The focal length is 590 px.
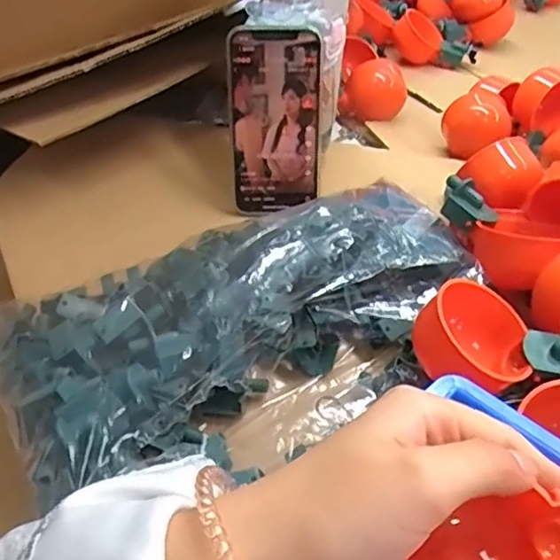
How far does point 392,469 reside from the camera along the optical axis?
0.598ft

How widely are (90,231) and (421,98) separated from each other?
1.334ft

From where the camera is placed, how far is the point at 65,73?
1.627 feet

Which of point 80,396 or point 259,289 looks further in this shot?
point 259,289

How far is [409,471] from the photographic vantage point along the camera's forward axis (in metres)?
0.181

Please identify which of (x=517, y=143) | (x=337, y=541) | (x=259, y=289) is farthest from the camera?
(x=517, y=143)

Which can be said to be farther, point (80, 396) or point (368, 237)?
point (368, 237)

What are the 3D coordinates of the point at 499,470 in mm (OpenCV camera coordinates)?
(70, 60, 189)

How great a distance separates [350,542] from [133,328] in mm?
215

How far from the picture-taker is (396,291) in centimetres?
37.6

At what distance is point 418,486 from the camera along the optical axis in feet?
0.583

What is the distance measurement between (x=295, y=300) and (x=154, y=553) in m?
0.180

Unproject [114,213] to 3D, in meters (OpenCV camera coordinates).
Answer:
(-0.166, -0.067, 0.597)

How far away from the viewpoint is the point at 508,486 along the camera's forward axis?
195 millimetres

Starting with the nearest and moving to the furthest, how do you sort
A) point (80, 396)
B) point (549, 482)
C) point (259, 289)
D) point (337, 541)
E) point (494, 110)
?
point (337, 541)
point (549, 482)
point (80, 396)
point (259, 289)
point (494, 110)

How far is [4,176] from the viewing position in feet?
1.766

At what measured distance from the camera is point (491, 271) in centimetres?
38.7

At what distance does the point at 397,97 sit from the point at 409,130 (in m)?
0.037

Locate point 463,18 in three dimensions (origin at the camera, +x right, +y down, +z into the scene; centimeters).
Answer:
(24.2, -34.5, 78.3)

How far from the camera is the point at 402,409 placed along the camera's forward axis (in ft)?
0.691

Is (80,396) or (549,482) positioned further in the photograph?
(80,396)

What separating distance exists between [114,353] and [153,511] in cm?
16.1

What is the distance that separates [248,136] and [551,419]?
1.005 feet
